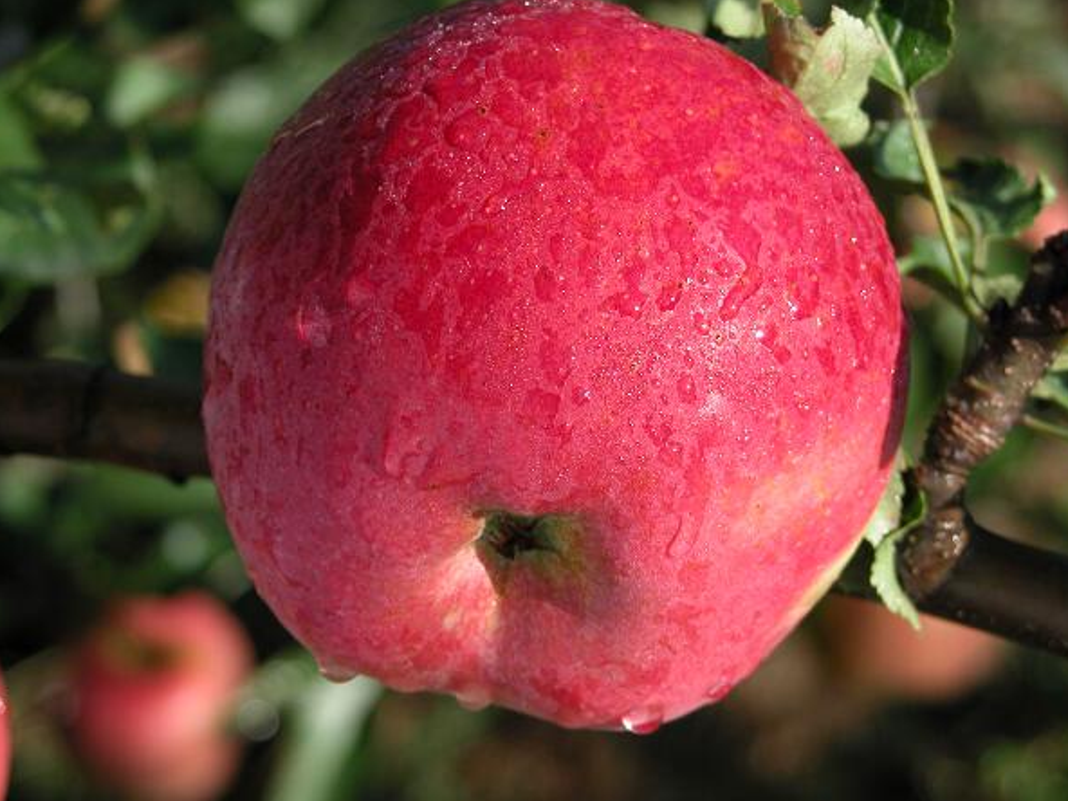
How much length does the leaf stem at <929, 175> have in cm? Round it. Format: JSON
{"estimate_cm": 4}
